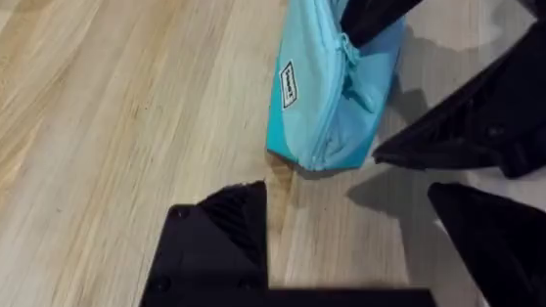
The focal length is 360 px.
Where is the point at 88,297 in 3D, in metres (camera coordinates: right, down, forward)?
(-0.133, 0.104, 0.253)

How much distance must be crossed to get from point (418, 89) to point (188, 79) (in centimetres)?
20.0

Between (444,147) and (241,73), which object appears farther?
(241,73)

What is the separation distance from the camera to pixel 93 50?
1.126ft

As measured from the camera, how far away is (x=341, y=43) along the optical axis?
0.709 feet

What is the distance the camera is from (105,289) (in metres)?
0.254

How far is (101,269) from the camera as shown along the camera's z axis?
0.260 m

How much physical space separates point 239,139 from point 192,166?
0.044 metres

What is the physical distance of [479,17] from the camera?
329 mm

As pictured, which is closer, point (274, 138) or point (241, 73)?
point (274, 138)

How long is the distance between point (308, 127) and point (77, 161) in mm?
200

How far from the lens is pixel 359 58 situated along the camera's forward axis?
22.5 centimetres

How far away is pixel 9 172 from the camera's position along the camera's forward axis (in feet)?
0.975

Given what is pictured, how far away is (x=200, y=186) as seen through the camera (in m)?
0.281

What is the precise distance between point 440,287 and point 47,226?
29.5cm

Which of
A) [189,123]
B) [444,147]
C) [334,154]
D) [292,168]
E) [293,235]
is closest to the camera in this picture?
[444,147]

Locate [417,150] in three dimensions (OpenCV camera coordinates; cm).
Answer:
(6.9, -0.2, 17.3)

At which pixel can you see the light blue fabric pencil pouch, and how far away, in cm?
(315, 92), 22.5 cm
